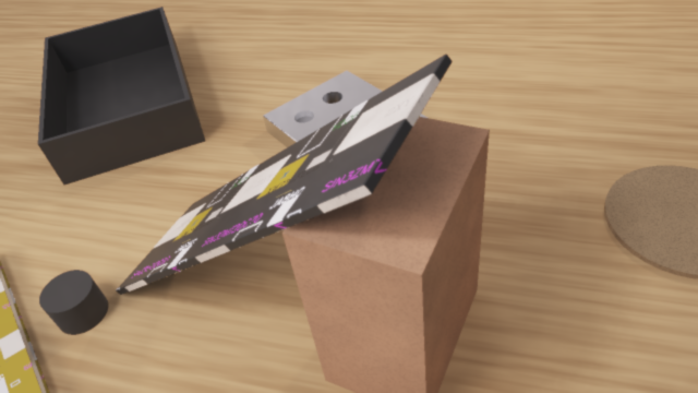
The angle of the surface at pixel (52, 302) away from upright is 90°.
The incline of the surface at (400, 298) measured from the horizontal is 90°.
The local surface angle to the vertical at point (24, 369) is 90°.
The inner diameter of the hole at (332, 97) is 2 centimeters.
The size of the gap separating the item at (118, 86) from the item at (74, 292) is 13 centimeters.
